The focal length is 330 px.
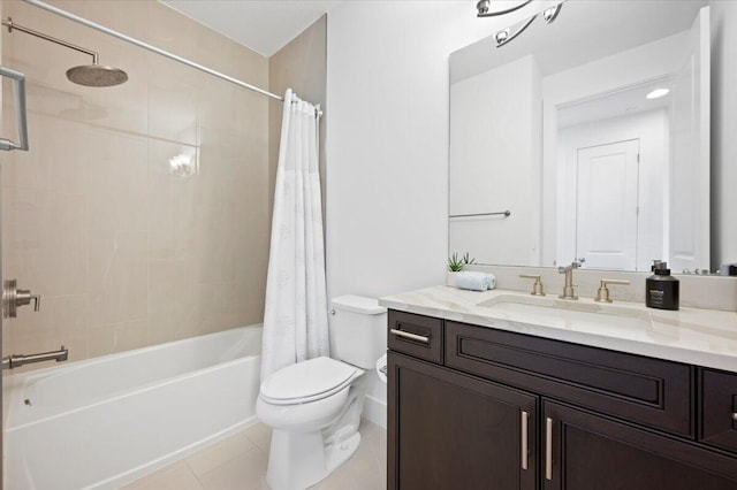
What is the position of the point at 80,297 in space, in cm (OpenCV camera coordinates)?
(-168, 31, 190)

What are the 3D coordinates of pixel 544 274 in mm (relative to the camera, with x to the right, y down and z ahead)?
(756, 126, 1402)

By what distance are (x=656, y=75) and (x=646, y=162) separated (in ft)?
1.02

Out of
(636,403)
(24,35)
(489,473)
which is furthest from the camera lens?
(24,35)

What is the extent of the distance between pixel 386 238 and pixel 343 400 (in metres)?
0.91

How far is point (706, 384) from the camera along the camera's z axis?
671mm

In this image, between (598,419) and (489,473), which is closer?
(598,419)

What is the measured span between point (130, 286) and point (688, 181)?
2843mm

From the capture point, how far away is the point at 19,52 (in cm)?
171

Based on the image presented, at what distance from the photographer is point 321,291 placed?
2178 millimetres

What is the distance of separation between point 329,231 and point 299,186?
388 mm

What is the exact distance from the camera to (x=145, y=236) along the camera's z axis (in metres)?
2.16

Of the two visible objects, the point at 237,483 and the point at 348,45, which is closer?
the point at 237,483

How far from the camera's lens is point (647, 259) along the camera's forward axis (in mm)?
1188

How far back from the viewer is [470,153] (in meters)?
1.62

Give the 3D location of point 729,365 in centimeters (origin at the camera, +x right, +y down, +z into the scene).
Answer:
(71, 24, 64)

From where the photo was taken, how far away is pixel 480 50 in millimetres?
1576

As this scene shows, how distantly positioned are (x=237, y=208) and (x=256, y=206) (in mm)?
166

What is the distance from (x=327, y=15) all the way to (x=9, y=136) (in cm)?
198

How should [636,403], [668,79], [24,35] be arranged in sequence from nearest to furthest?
[636,403]
[668,79]
[24,35]

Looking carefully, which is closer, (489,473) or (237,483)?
(489,473)

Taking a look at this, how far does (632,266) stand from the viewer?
1.21 meters

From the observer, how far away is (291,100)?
2100 mm
